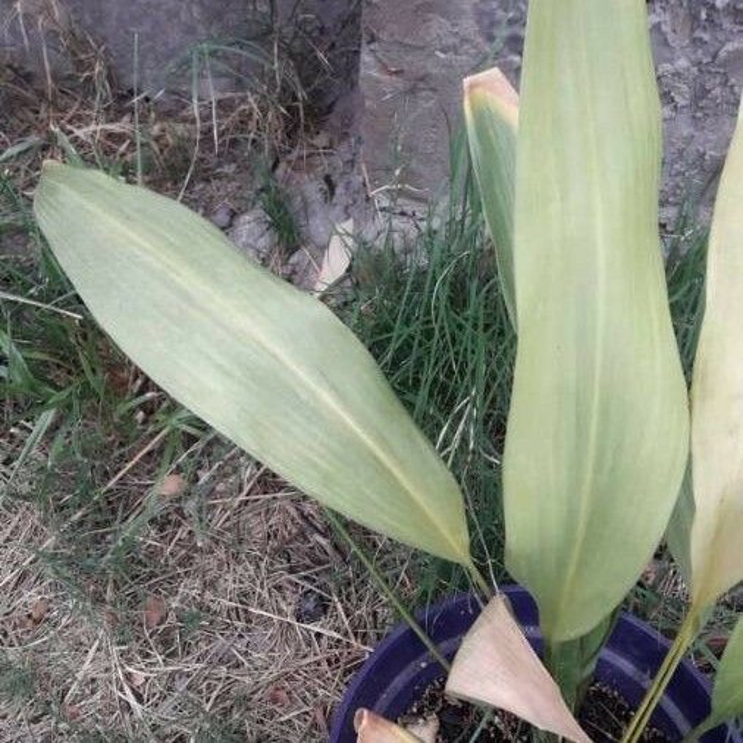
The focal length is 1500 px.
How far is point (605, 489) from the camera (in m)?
0.709
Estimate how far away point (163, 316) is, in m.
0.737
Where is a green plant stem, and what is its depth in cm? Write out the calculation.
Location: (386, 589)
Edges: (325, 508), (448, 671)
Apparent span = √((448 − 325)² + (671 − 508)²) = 204 px
Real span ≈ 12.5 cm
Distance = focal length × real span / apparent span = 1500 × 12.5 / 204 = 91.9 cm
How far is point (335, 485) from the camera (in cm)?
73.7
